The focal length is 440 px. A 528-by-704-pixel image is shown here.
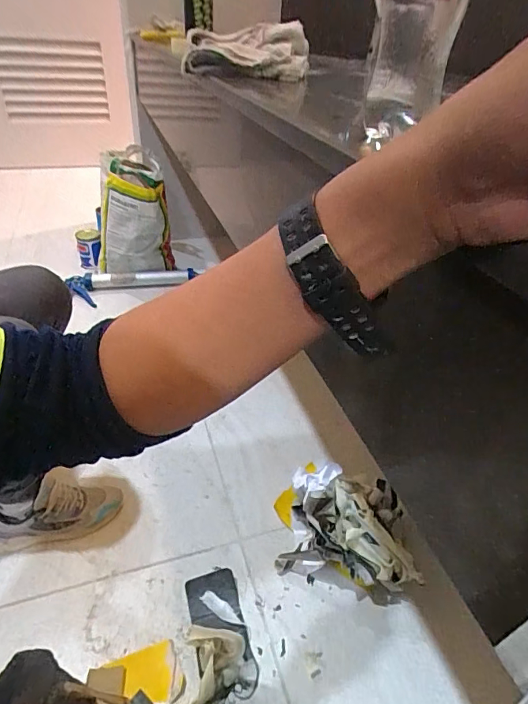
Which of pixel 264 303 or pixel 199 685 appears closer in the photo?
pixel 264 303

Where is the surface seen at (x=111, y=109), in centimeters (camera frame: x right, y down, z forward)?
(-85.0, -135.1, 243.1)

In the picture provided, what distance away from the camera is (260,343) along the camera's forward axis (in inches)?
9.23

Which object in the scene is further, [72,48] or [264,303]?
[72,48]

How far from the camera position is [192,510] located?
97.5 cm

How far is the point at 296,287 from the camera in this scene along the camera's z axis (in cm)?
21.6

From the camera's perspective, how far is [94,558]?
875 mm

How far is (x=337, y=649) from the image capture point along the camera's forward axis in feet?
2.540

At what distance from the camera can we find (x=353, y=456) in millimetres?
1212

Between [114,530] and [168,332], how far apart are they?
0.820 metres

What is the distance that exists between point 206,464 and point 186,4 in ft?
3.994

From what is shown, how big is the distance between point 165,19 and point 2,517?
4.676 ft

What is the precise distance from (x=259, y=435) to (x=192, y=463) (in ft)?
0.614

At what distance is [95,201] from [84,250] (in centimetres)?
104.8

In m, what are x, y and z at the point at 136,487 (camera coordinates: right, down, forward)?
(-0.294, 0.311, 1.004)

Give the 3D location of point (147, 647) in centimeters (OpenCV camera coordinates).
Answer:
(-20.1, 51.0, 75.1)

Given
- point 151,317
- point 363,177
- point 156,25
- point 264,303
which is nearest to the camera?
point 363,177

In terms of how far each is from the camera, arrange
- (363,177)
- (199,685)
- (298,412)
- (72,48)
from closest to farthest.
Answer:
(363,177) → (199,685) → (298,412) → (72,48)

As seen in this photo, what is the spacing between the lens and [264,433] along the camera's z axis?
114.9 cm

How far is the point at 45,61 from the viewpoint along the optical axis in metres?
2.231

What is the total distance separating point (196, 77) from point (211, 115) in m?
1.754

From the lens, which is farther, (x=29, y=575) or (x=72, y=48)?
(x=72, y=48)

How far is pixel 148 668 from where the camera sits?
0.728 meters
